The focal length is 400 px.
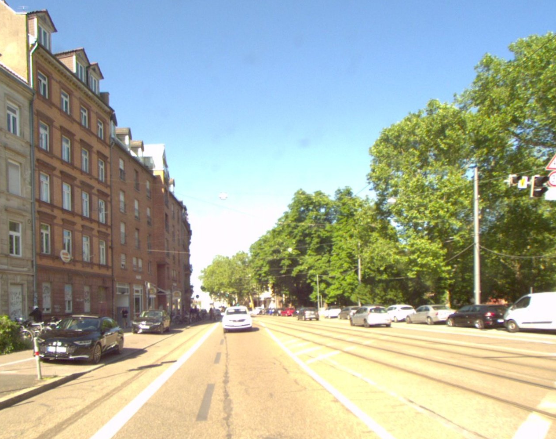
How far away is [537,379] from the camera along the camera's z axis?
877 centimetres

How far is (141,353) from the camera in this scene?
598 inches

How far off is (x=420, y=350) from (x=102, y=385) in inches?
441

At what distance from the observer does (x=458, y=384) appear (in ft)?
27.3

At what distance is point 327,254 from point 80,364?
5489 centimetres

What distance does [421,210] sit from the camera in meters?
40.8

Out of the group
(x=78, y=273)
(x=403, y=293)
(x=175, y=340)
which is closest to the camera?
(x=175, y=340)

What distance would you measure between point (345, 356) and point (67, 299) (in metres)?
20.6

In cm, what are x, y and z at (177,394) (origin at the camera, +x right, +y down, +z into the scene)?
(-198, 341, 724)

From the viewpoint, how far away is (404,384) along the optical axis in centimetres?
819

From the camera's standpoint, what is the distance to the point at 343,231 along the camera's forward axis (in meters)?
63.8

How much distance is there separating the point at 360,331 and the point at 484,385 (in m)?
16.5

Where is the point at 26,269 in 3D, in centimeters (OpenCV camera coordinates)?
(-1472, 271, 2177)

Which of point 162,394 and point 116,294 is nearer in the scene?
point 162,394

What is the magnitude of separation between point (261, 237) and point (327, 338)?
5477 cm

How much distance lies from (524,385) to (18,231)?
24652mm

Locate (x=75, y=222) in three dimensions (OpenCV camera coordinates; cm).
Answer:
(-1419, 9, 2719)

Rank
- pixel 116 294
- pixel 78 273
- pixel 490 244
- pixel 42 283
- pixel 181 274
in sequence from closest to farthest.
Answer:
pixel 42 283
pixel 78 273
pixel 116 294
pixel 490 244
pixel 181 274

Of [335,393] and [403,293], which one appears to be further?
[403,293]

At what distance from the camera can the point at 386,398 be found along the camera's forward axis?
22.9 feet

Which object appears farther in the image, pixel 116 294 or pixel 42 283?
pixel 116 294

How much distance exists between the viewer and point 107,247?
102 ft

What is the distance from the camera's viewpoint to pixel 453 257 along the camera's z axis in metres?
45.4
